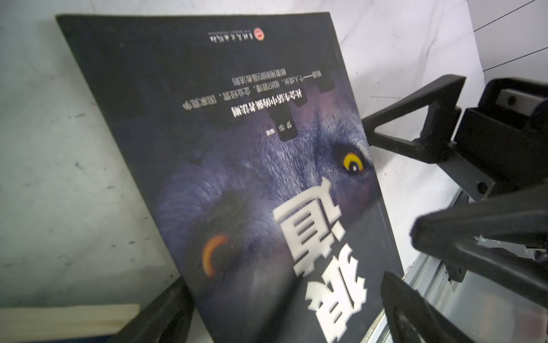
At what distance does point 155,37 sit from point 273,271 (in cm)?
11.5

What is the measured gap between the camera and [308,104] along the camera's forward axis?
122 millimetres

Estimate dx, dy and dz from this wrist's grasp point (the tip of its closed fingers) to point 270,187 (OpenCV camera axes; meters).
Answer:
(-0.007, -0.043, 0.009)

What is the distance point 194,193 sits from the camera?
3.31 inches

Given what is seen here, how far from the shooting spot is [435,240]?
7.6cm

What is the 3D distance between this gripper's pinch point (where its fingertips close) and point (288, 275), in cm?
1.2

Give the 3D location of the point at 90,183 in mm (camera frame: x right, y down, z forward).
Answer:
(-80, 4, 79)

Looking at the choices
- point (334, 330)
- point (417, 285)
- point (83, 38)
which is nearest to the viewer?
point (83, 38)

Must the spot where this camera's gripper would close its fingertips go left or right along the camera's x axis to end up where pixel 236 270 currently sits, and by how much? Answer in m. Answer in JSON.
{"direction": "left", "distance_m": 0.023}

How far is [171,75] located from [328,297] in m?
0.140

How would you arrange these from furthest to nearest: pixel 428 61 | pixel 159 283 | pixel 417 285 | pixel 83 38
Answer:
1. pixel 428 61
2. pixel 417 285
3. pixel 159 283
4. pixel 83 38

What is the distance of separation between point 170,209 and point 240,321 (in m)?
0.059

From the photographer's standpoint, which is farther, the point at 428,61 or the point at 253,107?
the point at 428,61

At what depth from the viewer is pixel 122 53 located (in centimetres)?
7.4

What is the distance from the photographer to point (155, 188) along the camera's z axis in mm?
77

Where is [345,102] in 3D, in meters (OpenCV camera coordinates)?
(0.045, -0.048, 0.140)

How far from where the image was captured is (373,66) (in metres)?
0.187

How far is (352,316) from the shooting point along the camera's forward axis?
0.428ft

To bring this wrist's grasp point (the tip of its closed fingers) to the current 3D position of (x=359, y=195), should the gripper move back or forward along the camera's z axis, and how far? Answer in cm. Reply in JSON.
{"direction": "forward", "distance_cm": 4.6}

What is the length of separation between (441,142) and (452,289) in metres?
0.211

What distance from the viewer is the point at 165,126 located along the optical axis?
8.0 cm

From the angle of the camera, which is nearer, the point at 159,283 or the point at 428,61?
the point at 159,283

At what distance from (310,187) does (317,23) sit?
0.105 meters

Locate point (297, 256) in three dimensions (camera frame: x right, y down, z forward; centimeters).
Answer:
(0.8, 4.5, 11.1)

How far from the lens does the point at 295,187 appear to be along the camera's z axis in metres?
0.113

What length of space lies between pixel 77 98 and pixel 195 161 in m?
0.052

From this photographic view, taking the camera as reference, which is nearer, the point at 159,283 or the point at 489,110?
the point at 159,283
